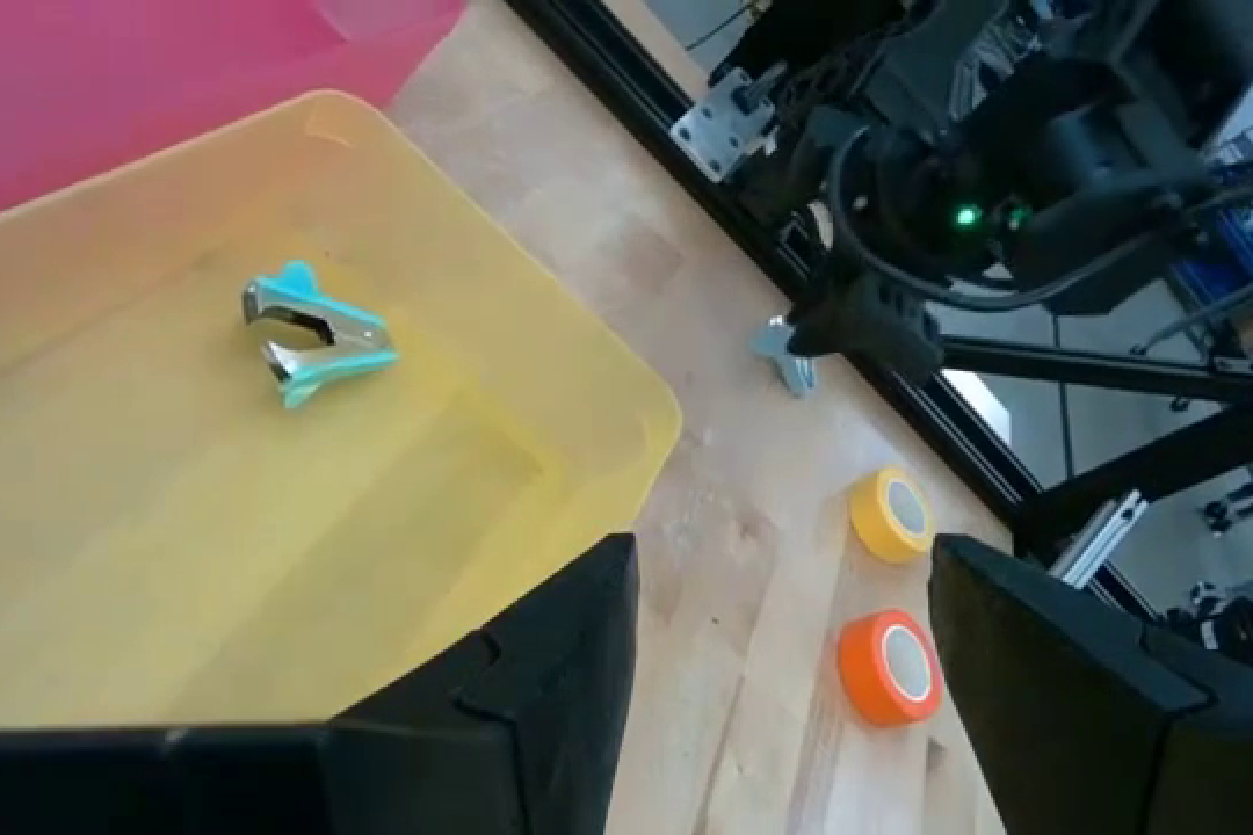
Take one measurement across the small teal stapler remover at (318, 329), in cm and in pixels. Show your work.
Real size ≈ 4.5 cm
Opposite edges: (288, 263), (341, 379)
Size in the image = sqrt((341 - 288)^2 + (379 - 263)^2) = 128 px
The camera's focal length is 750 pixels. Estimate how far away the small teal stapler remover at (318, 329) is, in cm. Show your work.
Depth = focal length * real size / size in the image = 750 * 4.5 / 128 = 26.4 cm
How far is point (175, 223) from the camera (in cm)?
24.5
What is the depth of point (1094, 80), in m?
0.313
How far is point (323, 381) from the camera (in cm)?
28.2
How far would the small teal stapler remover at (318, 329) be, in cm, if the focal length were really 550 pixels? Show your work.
Depth = focal length * real size / size in the image = 550 * 4.5 / 128 = 19.3 cm
